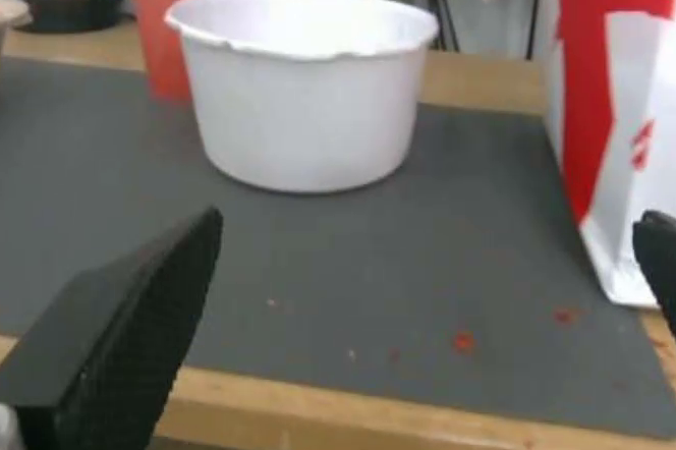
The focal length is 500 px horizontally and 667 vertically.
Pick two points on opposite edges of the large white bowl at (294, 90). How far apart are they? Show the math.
True size: about 17.6 cm
Edge pixels: (192, 90), (418, 90)
Size in the image = 418 - 192 = 226 px
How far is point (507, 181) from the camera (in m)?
0.439
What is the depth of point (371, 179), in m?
0.410
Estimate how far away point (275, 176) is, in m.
0.382
